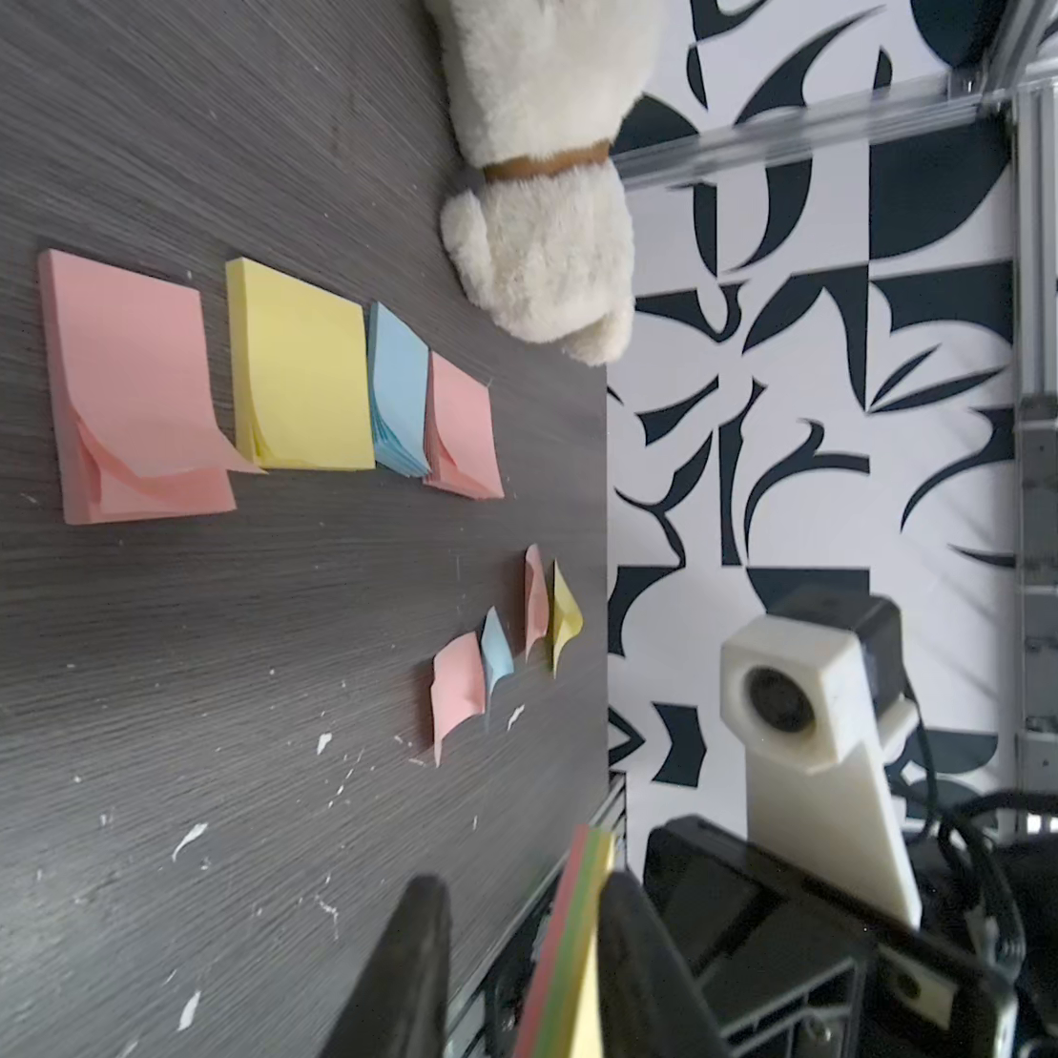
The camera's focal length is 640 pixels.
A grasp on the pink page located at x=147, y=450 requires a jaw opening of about 5.0cm.
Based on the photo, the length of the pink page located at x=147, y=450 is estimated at 7.5cm.
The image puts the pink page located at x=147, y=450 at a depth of 19.9cm.
